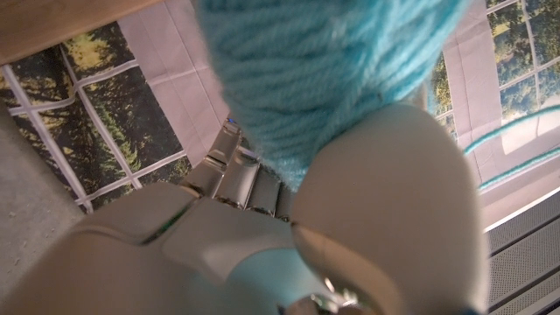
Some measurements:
Q: The point at (x=198, y=148) is how far from the camera? Roughly is fine. Tell me briefly.
A: Roughly 48 cm from the viewpoint.
Q: What depth does the camera see the point at (x=492, y=75) at? Roughly is fine. Tell me briefly.
A: Around 56 cm.
Q: Depth estimate for the point at (x=132, y=167), please. Roughly is fine. Tell me briefly.
A: Somewhere near 45 cm.
Q: What distance is the point at (x=161, y=21) from the camera at? Roughly is fine. Tell me briefly.
A: That's 42 cm.
Q: Using depth, how far is the point at (x=492, y=75) from the point at (x=132, y=167)? Roughly is fine. Tell me briefly.
A: They're about 99 cm apart.
Q: What's the range from the camera to the point at (x=140, y=130)? Roughly is fine. Tell me briefly.
A: Roughly 44 cm.
Q: How far off is the point at (x=224, y=117) from whoever took this picture? Roughly is fine. Tell me briefly.
A: About 47 cm from the camera.
Q: Is the point at (x=189, y=53) at less than 30 cm from the camera?
A: no
